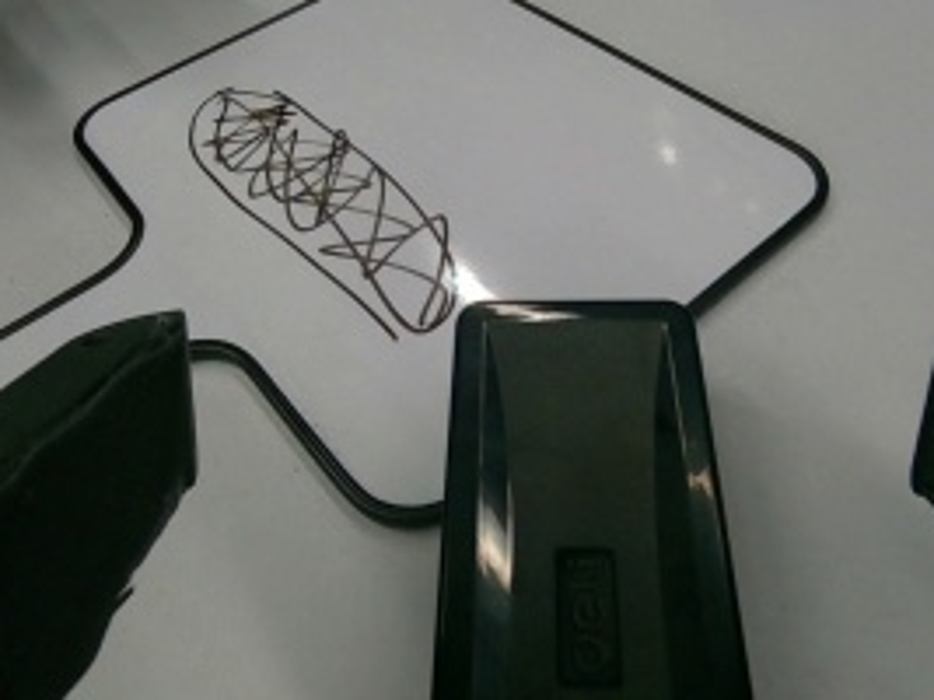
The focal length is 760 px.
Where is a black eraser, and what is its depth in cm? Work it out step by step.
Position in the image: (592, 491)
Edge pixels: (449, 500), (718, 500)
Size in pixels = 718 - 449 = 269 px
Actual size: about 4.7 cm
Depth = focal length * actual size / size in pixels = 760 * 4.7 / 269 = 13.3 cm
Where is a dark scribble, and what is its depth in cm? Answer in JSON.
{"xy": [316, 201], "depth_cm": 22.9}
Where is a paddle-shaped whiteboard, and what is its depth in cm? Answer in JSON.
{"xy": [557, 124], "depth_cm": 24.2}
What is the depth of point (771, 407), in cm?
17.5
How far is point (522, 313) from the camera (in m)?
0.158
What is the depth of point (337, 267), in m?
0.211
